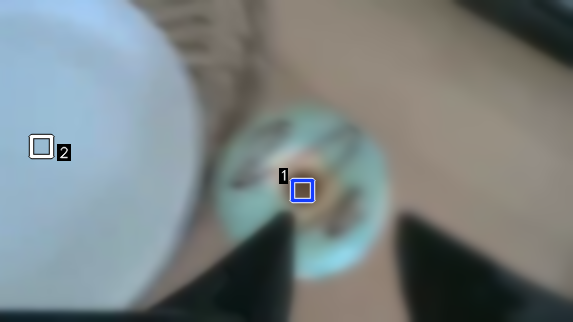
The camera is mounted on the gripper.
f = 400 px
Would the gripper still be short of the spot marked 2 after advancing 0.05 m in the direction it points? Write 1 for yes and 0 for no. 1
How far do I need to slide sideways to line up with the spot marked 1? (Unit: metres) left by 0.015
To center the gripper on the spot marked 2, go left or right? left
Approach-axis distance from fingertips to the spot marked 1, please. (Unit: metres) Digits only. 0.074
